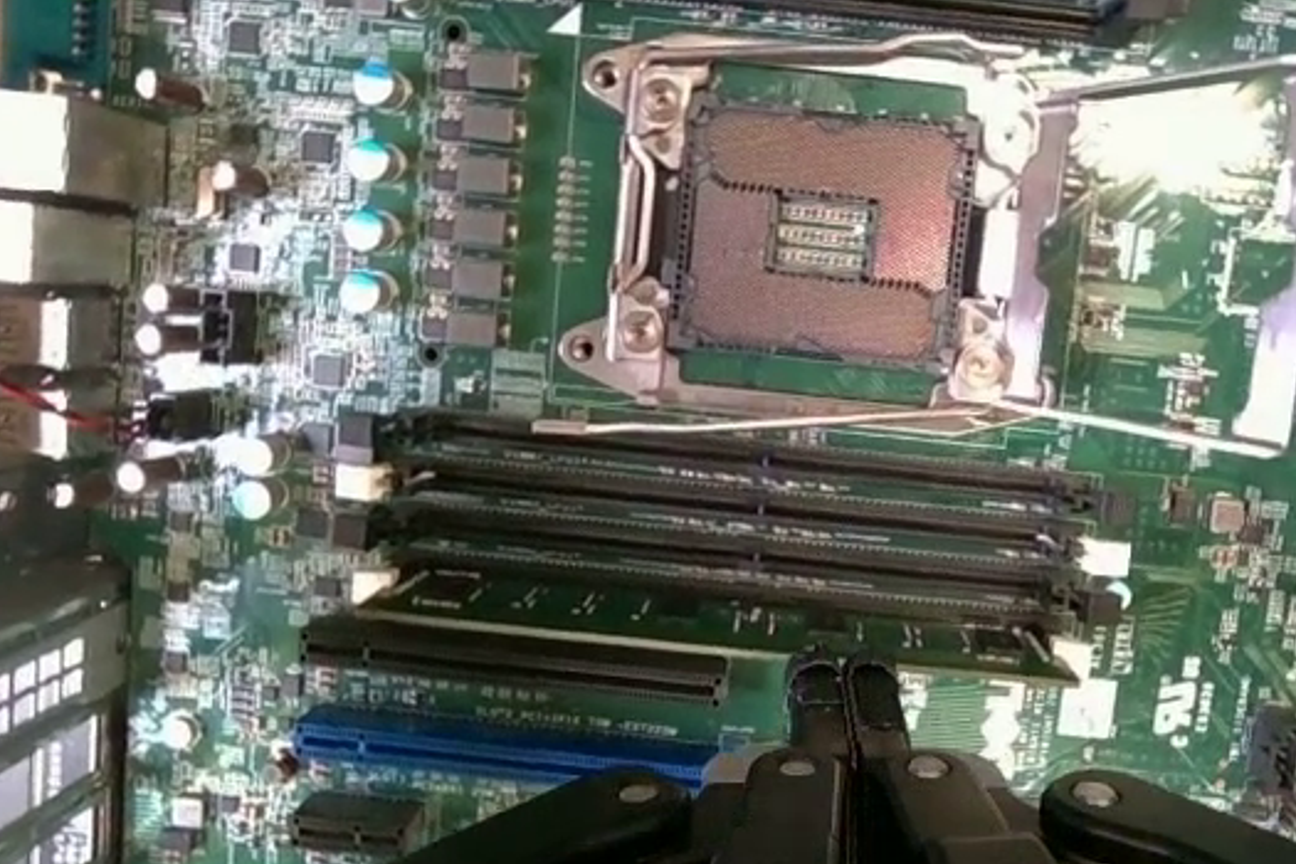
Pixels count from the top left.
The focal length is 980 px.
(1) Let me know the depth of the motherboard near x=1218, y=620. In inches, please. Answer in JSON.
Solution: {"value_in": 8.1}
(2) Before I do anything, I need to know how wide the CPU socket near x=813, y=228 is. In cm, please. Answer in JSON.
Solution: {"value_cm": 6.0}
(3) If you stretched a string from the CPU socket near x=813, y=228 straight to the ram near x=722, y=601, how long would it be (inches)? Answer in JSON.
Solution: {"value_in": 3.1}
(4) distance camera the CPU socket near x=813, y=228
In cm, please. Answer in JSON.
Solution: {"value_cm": 19.9}
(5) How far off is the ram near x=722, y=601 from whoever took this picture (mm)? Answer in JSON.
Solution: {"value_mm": 203}
